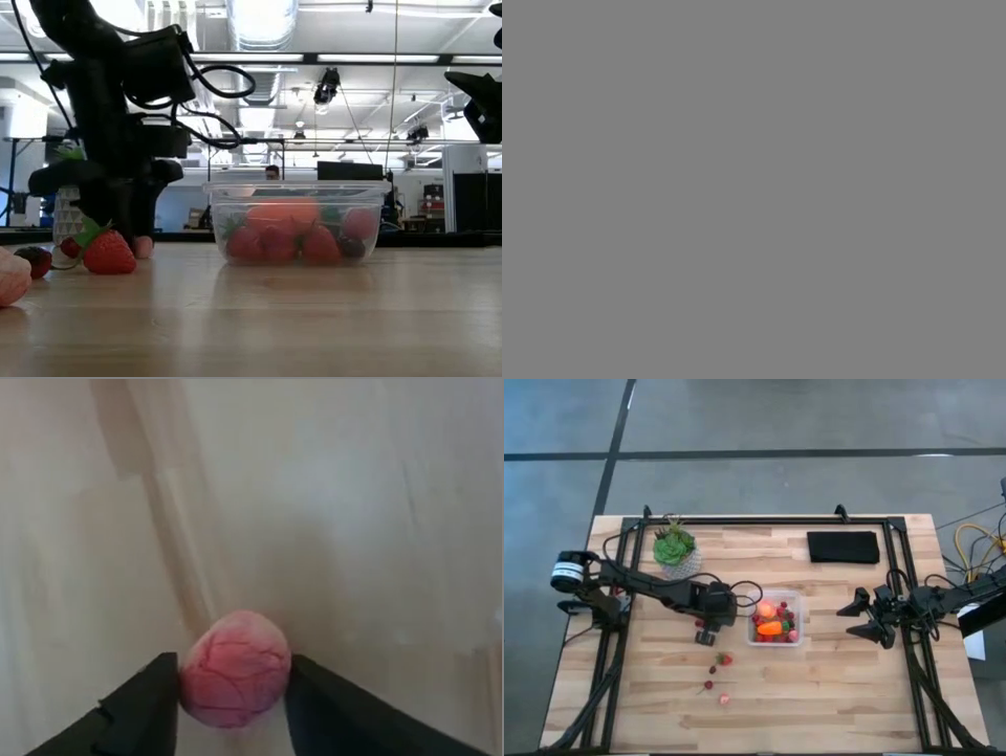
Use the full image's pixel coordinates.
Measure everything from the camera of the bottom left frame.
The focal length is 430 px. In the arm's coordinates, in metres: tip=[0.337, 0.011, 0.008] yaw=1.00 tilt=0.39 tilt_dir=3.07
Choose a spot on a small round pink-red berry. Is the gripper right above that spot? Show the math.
Small round pink-red berry: pixel (235, 669)
Going straight down, the gripper lands at: (232, 671)
Error right in the picture: about 0.002 m
Error up in the picture: about 0.002 m
Picture right, in the arm's axes = (cos(yaw), sin(yaw)) = (cos(1.00), sin(1.00)) = (0.540, 0.841)
Picture up, in the arm's axes = (-sin(yaw), cos(yaw)) = (-0.841, 0.540)
Move = error right * picture right + error up * picture up = 0.002 * (0.540, 0.841) + 0.002 * (-0.841, 0.540) = (-0.001, 0.003) m
Target = tip + move = (0.337, 0.011) + (-0.001, 0.003) = (0.336, 0.014) m
Distance to move = sqrt((-0.001)^2 + 0.003^2) = 0.003 m
Lined up (within 0.02 m)? 0.003 < 0.02, so yes
